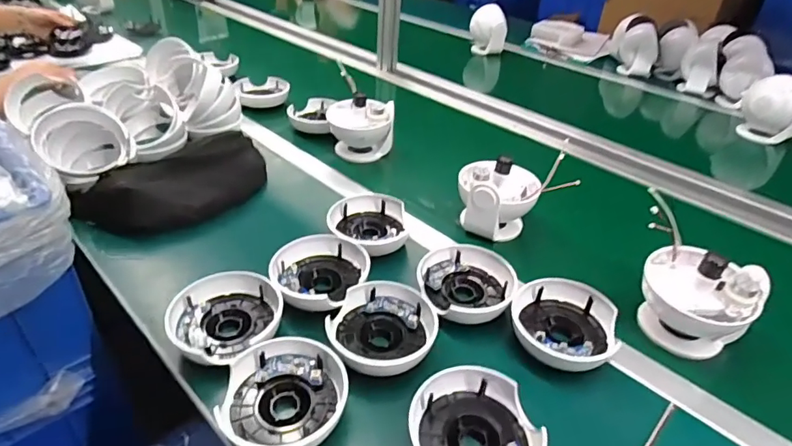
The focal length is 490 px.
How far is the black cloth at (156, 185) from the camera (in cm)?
75.4
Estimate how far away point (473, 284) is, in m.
0.584
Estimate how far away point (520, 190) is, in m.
0.661
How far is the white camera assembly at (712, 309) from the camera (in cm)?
56.7
